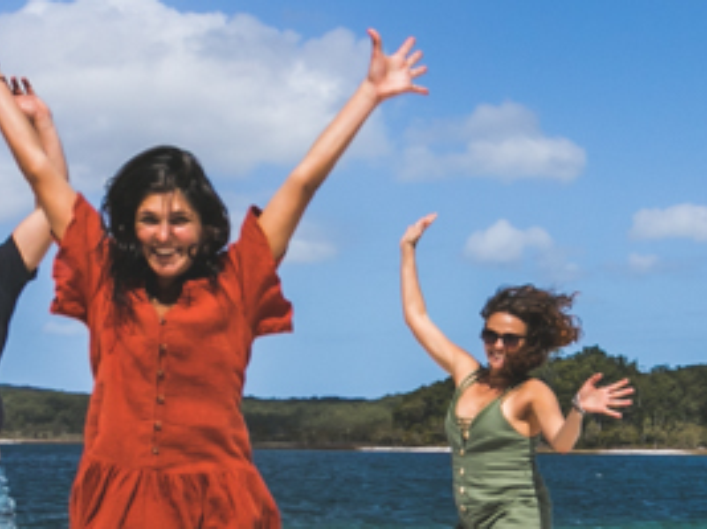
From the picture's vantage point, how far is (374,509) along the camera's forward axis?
2218 inches

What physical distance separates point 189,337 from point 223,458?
0.30 metres

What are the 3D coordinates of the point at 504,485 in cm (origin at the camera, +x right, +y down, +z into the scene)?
(62, 92, 639)

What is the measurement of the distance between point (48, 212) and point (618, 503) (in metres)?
62.8

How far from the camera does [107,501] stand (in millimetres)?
3430

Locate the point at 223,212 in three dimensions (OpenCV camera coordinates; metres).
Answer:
(-0.31, -0.12, 3.53)

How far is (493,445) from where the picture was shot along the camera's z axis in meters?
6.47

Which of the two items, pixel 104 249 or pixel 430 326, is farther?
pixel 430 326

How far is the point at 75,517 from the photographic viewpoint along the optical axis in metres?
3.49

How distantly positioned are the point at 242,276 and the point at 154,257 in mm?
221

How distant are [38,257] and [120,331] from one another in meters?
1.78

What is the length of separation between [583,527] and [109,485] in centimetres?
4432

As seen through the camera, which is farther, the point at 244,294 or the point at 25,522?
the point at 25,522

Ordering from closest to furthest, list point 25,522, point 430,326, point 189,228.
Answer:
point 189,228
point 430,326
point 25,522

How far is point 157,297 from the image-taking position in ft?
11.5

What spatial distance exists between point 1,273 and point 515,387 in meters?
2.52

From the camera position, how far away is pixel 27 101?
4487mm

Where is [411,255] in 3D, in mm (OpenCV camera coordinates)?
(245, -41, 6687)

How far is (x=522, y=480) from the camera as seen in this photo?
6.38 metres

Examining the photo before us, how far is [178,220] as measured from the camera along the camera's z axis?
3.42m

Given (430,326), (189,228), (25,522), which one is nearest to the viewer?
(189,228)

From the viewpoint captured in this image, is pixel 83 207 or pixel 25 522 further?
pixel 25 522

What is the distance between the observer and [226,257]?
3551mm
